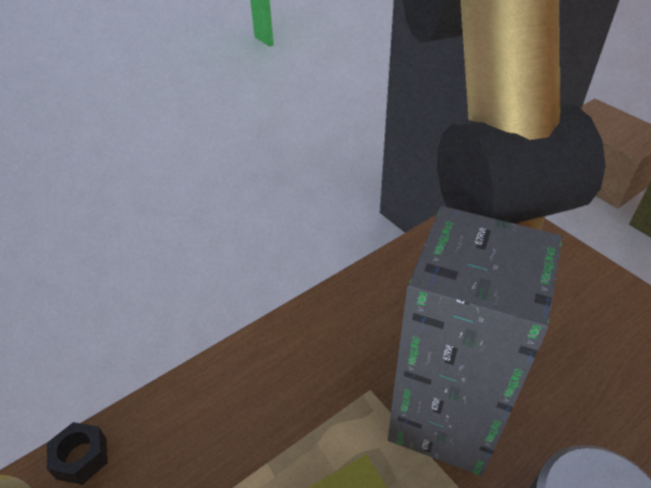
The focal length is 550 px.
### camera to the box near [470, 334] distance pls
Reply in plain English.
The estimated depth of the box near [470, 334] from the camera is 0.31 m.

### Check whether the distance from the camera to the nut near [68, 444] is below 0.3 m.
no

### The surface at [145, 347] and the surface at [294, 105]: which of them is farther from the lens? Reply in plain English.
Seen from the camera, of the surface at [145, 347] and the surface at [294, 105] the further one is the surface at [294, 105].

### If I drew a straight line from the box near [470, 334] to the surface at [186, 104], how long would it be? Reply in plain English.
The actual distance between the box near [470, 334] and the surface at [186, 104] is close to 2.37 m.

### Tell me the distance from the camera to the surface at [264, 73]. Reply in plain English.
From where the picture was taken, the surface at [264, 73] is about 2.67 m away.

